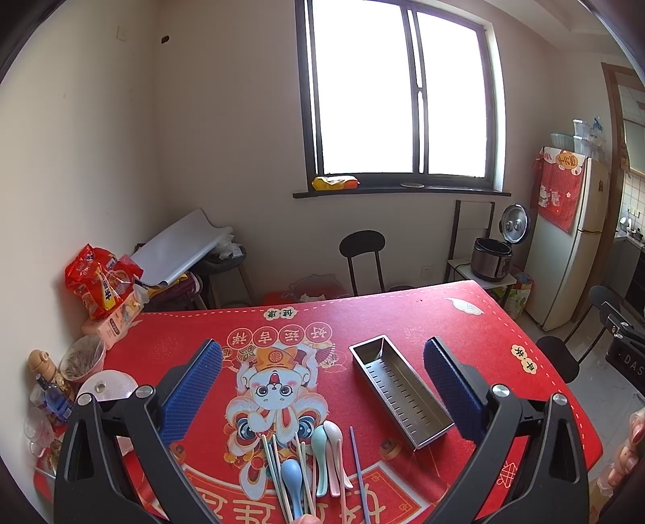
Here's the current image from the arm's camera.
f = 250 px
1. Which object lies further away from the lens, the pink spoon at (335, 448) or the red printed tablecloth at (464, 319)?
The red printed tablecloth
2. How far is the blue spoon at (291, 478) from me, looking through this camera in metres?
0.30 metres
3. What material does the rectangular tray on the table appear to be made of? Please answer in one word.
Metal
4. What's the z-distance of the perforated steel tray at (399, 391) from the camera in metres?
0.47 metres
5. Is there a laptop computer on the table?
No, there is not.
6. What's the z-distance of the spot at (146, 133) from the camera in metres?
0.96 metres
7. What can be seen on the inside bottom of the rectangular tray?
The bottom of the tray has rows of small perforations.
